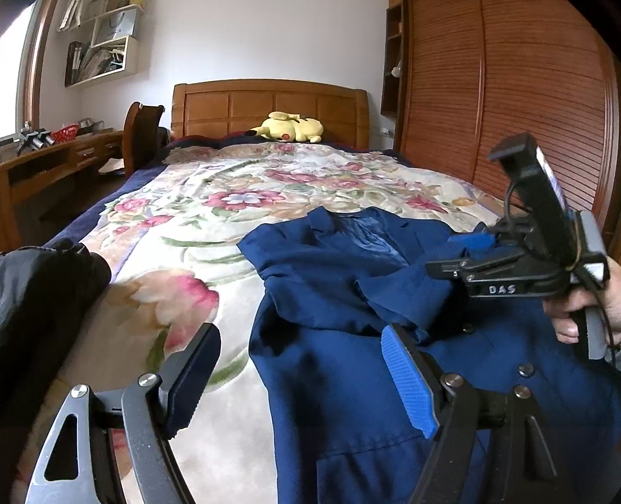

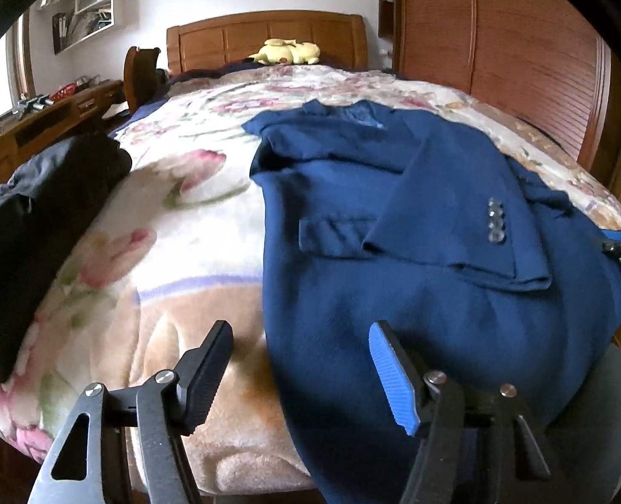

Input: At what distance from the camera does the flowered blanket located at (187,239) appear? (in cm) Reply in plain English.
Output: The distance from the camera to the flowered blanket located at (187,239) is 19.3 cm.
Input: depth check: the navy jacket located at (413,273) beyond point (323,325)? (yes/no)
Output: Yes.
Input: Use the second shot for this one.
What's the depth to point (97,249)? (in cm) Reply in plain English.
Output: The z-distance from the camera to point (97,249) is 18.7 cm.
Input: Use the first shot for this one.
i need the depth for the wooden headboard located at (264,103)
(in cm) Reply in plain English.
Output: Looking through the camera, the wooden headboard located at (264,103) is about 153.0 cm away.
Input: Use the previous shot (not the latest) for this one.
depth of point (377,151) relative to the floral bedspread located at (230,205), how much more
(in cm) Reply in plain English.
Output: Seen from the camera, point (377,151) lies further off than the floral bedspread located at (230,205) by about 103.5 cm.
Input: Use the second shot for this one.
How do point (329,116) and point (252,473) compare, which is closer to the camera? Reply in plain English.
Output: When point (329,116) and point (252,473) are compared by distance to the camera, the closer is point (252,473).
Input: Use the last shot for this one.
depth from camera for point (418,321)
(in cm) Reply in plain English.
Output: Along the camera's viewing axis, point (418,321) is 12.5 cm out.
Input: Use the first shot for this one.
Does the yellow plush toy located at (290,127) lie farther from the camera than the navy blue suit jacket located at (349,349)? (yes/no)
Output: Yes.
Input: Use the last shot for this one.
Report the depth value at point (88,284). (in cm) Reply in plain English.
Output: Point (88,284) sits 15.2 cm from the camera.
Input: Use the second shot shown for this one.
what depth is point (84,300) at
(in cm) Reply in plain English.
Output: The range from the camera to point (84,300) is 13.8 cm.
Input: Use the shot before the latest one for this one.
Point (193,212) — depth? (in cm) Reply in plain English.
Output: The distance between the camera and point (193,212) comes out to 52.2 cm.
